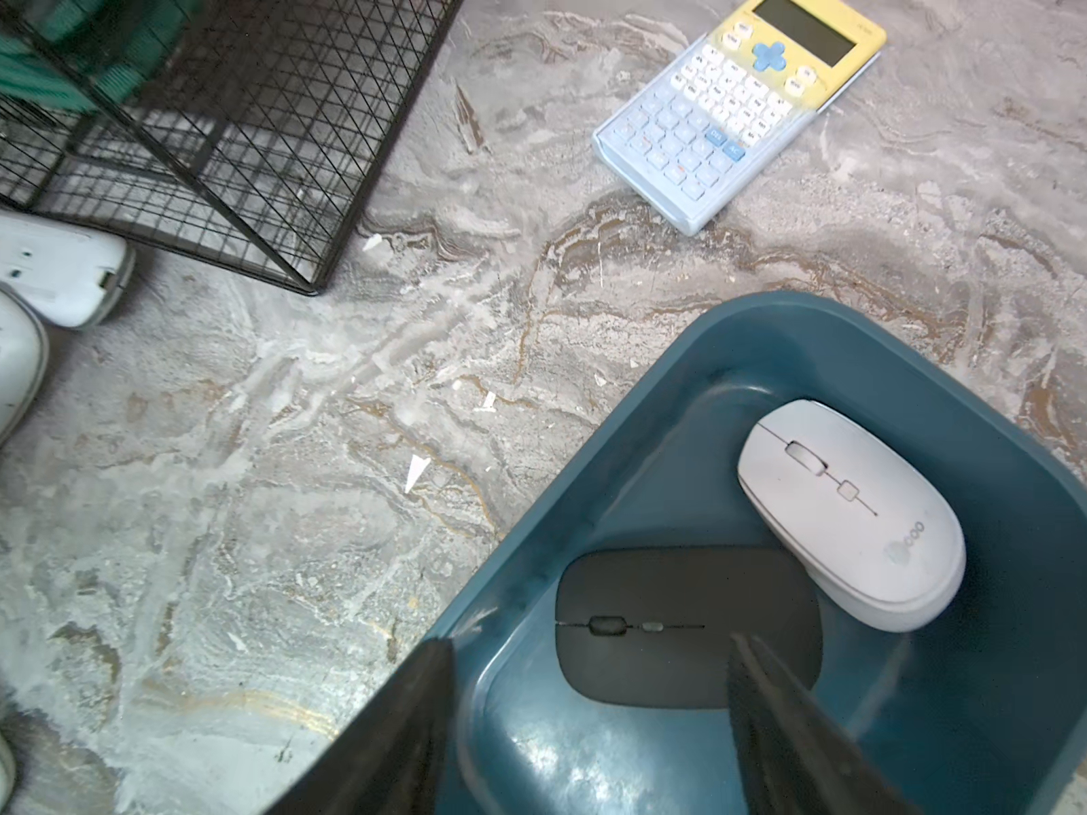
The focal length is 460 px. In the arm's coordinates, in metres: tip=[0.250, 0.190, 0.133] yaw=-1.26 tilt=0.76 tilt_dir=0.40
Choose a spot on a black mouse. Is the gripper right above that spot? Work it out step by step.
Black mouse: pixel (672, 619)
Going straight down, the gripper lands at: (617, 607)
Offset right in the image ≈ 0.023 m
Offset up in the image ≈ -0.004 m
Image right, in the arm's axes = (cos(yaw), sin(yaw)) = (cos(-1.26), sin(-1.26)) = (0.306, -0.952)
Image up, in the arm's axes = (-sin(yaw), cos(yaw)) = (0.952, 0.306)
Move = offset right * image right + offset up * image up = 0.023 * (0.306, -0.952) + (-0.004) * (0.952, 0.306) = (0.003, -0.023) m
New position = tip + move = (0.250, 0.190) + (0.003, -0.023) = (0.253, 0.167) m
Distance to move = sqrt(0.003^2 + (-0.023)^2) = 0.023 m
Lined up (within 0.02 m)? 0.023 >= 0.02, so no
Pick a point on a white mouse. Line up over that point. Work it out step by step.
White mouse: pixel (849, 514)
Going straight down, the gripper lands at: (617, 607)
Offset right in the image ≈ 0.096 m
Offset up in the image ≈ 0.034 m
Image right, in the arm's axes = (cos(yaw), sin(yaw)) = (cos(-1.26), sin(-1.26)) = (0.306, -0.952)
Image up, in the arm's axes = (-sin(yaw), cos(yaw)) = (0.952, 0.306)
Move = offset right * image right + offset up * image up = 0.096 * (0.306, -0.952) + 0.034 * (0.952, 0.306) = (0.062, -0.081) m
New position = tip + move = (0.250, 0.190) + (0.062, -0.081) = (0.312, 0.109) m
Distance to move = sqrt(0.062^2 + (-0.081)^2) = 0.102 m
Lined up to begin with (within 0.02 m)? 0.102 >= 0.02, so no
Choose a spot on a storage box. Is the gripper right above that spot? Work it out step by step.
Storage box: pixel (1039, 453)
Going straight down, the gripper lands at: (617, 607)
Offset right in the image ≈ 0.144 m
Offset up in the image ≈ 0.050 m
Image right, in the arm's axes = (cos(yaw), sin(yaw)) = (cos(-1.26), sin(-1.26)) = (0.306, -0.952)
Image up, in the arm's axes = (-sin(yaw), cos(yaw)) = (0.952, 0.306)
Move = offset right * image right + offset up * image up = 0.144 * (0.306, -0.952) + 0.050 * (0.952, 0.306) = (0.092, -0.122) m
New position = tip + move = (0.250, 0.190) + (0.092, -0.122) = (0.342, 0.068) m
Distance to move = sqrt(0.092^2 + (-0.122)^2) = 0.153 m
Lined up (within 0.02 m)? 0.153 >= 0.02, so no
